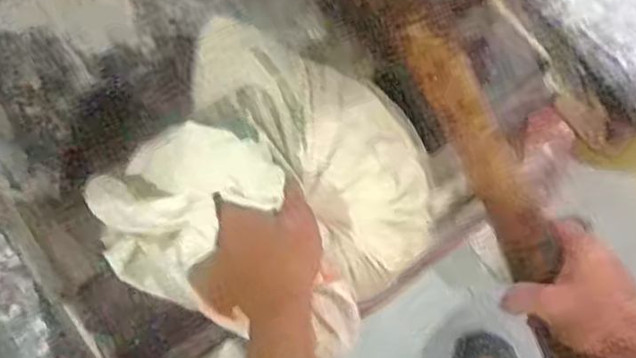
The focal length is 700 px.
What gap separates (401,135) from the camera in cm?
65.3

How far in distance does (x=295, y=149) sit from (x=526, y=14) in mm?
290

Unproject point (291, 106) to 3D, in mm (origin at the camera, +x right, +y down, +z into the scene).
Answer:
(-24, -65, 633)

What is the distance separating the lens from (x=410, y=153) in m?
0.65

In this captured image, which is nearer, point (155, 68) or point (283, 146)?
point (283, 146)

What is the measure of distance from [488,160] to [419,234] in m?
0.10

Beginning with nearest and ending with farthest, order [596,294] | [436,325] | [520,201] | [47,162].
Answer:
1. [596,294]
2. [520,201]
3. [47,162]
4. [436,325]

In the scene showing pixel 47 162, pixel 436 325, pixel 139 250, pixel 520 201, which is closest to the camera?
pixel 520 201

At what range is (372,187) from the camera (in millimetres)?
636

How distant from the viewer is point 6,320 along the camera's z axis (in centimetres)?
60.7

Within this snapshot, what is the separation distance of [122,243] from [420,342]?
1014 mm

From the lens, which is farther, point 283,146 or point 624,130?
point 624,130

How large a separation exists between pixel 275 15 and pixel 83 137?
0.35m

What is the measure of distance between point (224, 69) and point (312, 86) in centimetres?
8.5

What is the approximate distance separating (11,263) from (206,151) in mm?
216

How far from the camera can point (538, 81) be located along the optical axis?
729 millimetres

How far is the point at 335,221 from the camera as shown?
61.9 centimetres

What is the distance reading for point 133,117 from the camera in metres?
1.06

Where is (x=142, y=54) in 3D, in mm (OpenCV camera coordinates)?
(-264, -188, 1061)

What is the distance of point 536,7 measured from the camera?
70.5 cm

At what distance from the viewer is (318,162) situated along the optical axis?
61.6 cm

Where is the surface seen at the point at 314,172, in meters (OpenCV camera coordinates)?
(-0.003, -0.006, 0.614)

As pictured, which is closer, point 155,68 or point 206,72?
point 206,72
